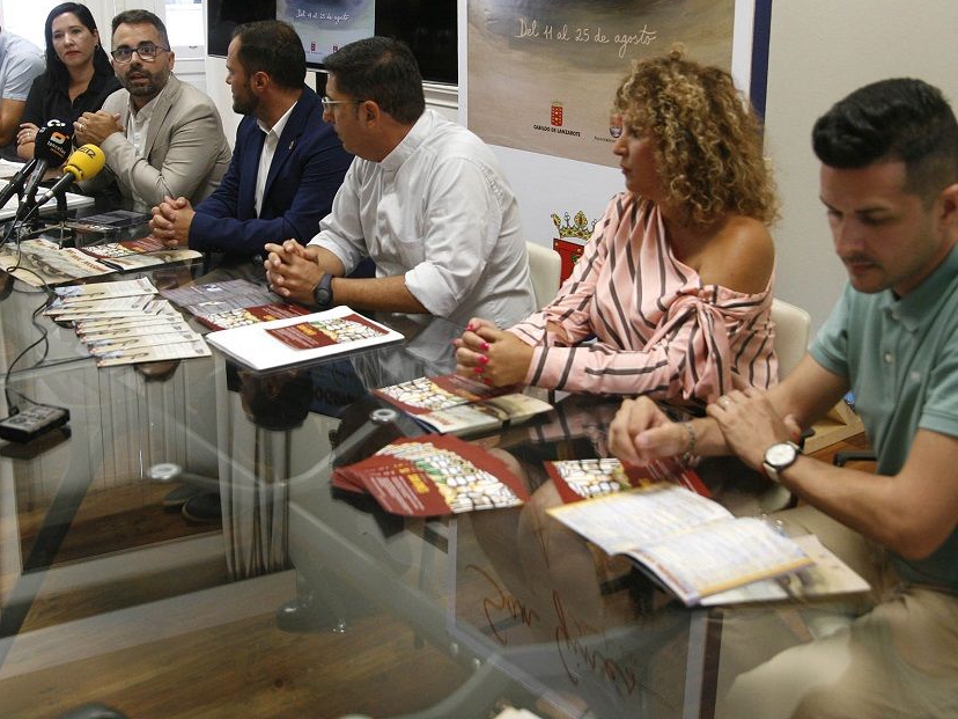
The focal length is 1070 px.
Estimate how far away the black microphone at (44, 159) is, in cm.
305.3
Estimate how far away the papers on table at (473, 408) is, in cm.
172.0
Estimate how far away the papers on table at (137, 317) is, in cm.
216.4
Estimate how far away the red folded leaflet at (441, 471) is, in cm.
144.4
